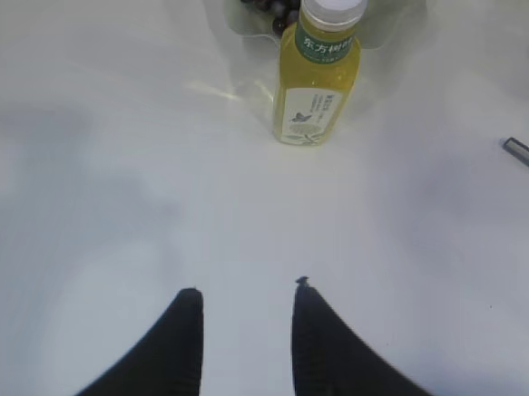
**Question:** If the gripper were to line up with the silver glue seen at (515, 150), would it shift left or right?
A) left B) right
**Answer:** B) right

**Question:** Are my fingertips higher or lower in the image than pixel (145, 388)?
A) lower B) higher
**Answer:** B) higher

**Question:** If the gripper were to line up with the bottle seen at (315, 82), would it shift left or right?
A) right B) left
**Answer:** A) right

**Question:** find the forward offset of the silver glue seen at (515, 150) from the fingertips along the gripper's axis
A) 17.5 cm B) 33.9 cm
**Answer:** B) 33.9 cm

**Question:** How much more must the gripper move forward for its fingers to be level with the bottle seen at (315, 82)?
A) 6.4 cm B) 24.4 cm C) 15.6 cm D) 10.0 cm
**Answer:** B) 24.4 cm

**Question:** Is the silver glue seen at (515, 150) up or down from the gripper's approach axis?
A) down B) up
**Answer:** A) down

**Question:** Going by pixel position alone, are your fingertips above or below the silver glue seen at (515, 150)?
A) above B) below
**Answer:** B) below

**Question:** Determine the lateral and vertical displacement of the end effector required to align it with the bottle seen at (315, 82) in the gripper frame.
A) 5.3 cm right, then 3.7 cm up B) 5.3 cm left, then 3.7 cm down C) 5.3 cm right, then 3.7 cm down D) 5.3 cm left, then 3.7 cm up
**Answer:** A) 5.3 cm right, then 3.7 cm up

